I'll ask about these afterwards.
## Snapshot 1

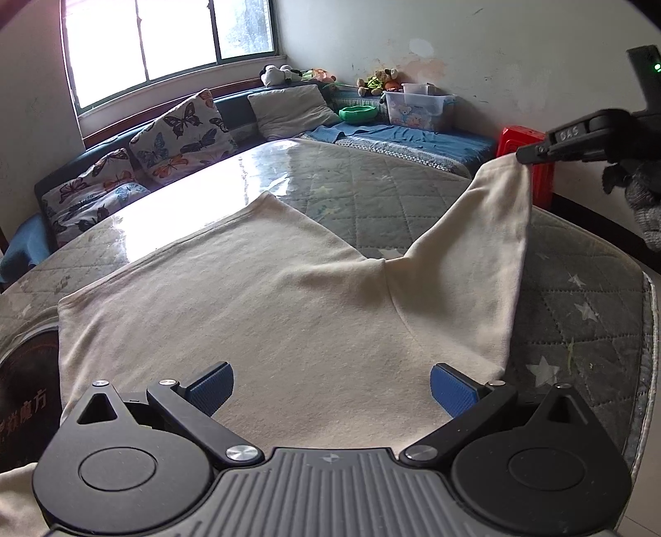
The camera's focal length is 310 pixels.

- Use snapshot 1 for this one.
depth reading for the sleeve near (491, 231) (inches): 9.5
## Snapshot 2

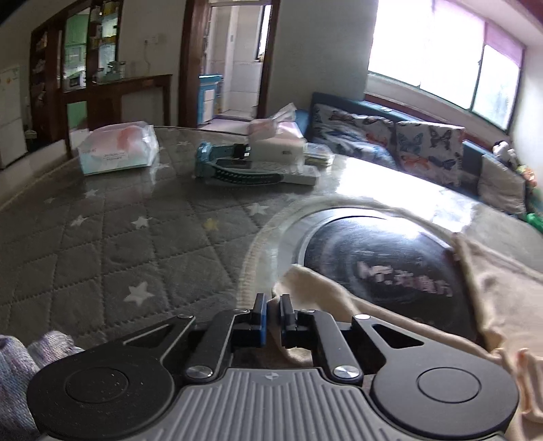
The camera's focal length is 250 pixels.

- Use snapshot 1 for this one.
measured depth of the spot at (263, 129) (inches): 74.8
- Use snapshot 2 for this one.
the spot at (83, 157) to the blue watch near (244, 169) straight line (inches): 10.6
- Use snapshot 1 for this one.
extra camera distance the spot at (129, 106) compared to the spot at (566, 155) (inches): 61.3
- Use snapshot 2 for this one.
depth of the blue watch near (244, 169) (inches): 13.5
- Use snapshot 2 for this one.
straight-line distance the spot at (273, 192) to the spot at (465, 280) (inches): 10.9
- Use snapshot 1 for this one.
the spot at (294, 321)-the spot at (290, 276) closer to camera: spot at (294, 321)
